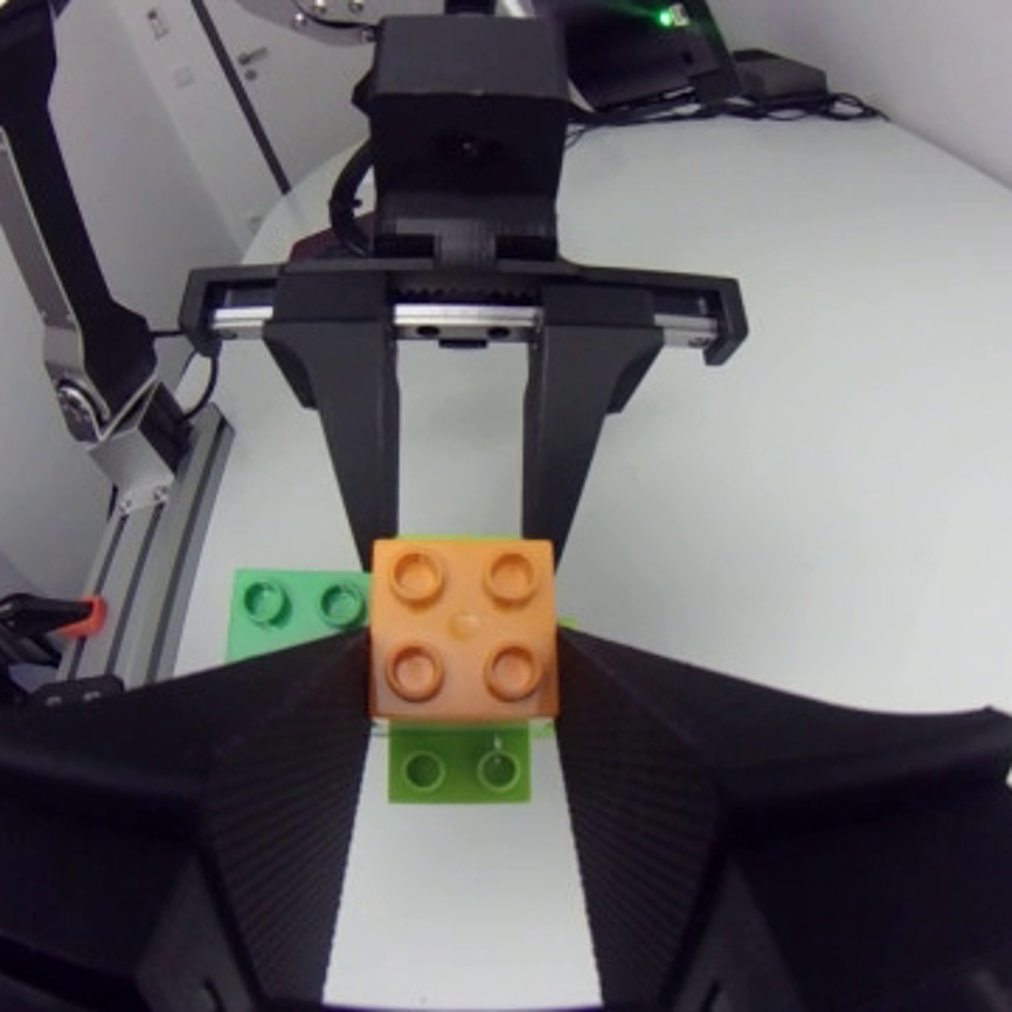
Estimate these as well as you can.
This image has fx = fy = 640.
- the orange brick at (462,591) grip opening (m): 0.032
